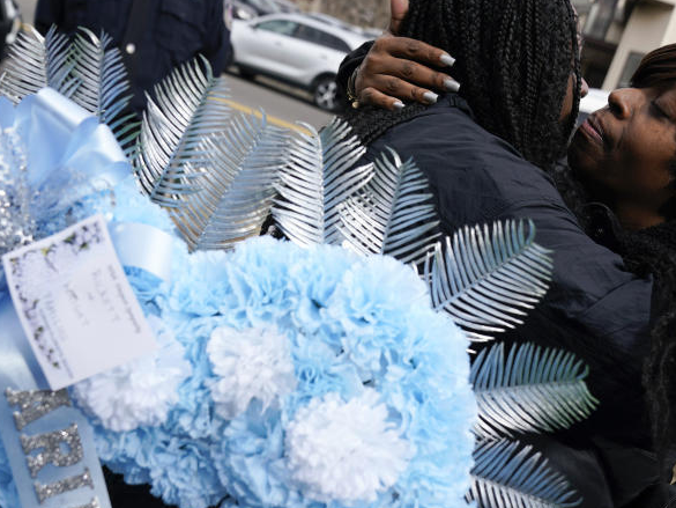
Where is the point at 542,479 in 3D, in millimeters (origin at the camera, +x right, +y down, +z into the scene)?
(248, 274, 949)

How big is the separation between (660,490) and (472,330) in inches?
22.1

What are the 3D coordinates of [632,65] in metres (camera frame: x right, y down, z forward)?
(9.85, -6.29, 26.54)

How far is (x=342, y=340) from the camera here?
2.71 ft

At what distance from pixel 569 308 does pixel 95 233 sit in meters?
0.57

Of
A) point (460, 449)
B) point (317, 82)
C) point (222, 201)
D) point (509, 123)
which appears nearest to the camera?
point (460, 449)

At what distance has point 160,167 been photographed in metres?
1.04

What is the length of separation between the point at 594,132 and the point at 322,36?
44.4 ft

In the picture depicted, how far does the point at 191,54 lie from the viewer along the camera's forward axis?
11.3ft

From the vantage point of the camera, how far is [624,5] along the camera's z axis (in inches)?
1119

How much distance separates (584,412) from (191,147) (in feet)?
1.95

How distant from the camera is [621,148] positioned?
52.3 inches

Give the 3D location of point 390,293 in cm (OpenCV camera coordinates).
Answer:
(6, 4, 84)

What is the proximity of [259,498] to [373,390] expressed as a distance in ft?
0.52

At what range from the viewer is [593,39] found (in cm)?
2963

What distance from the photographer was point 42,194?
0.89m

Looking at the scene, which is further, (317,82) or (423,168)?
(317,82)

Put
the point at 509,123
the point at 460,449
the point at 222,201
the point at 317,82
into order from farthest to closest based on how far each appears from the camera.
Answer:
the point at 317,82
the point at 509,123
the point at 222,201
the point at 460,449

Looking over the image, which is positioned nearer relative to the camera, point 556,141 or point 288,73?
point 556,141

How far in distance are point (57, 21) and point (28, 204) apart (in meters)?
2.79

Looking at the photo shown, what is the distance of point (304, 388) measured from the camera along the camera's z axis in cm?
81

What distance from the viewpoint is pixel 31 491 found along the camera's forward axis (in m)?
0.86

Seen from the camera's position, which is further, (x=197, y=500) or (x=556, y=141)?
(x=556, y=141)
